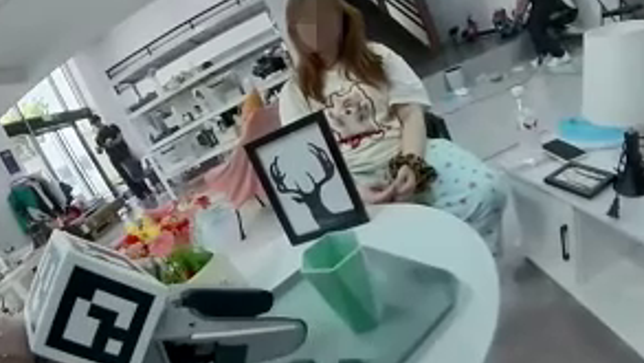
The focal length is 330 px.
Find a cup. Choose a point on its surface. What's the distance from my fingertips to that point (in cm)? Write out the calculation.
Where the fingertips would meet: pixel (300, 355), depth ≈ 10.7 cm
Cup: pixel (337, 280), depth ≈ 30.4 cm
Forward = object depth − fingertip depth = 30.4 − 10.7 = 19.7 cm
Right of the fingertips ≈ 2.2 cm
Down from the fingertips ≈ 2.3 cm
Total distance = √(forward² + right² + down²) = √(19.7² + 2.2² + 2.3²) = 20.0 cm
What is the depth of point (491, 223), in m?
0.812
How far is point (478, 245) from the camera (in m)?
0.376
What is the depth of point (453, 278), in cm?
32.9
